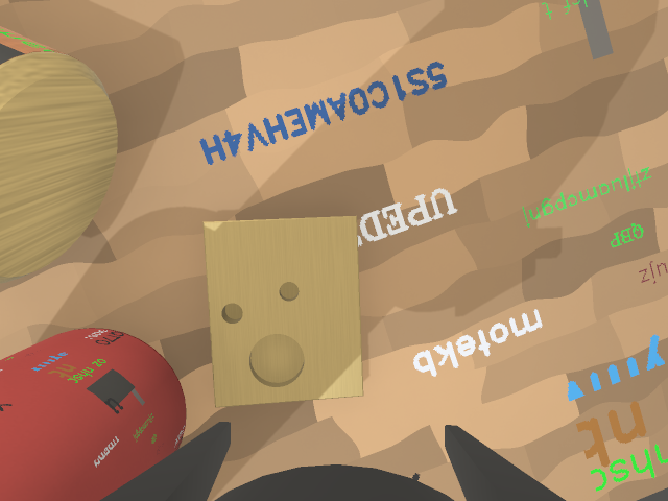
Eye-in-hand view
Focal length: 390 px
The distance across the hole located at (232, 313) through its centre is 0.8 cm.
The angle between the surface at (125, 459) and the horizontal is 90 deg.
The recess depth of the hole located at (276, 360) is 0.5 cm.
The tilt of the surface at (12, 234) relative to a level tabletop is 90 deg.
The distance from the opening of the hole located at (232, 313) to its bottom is 0.7 cm.
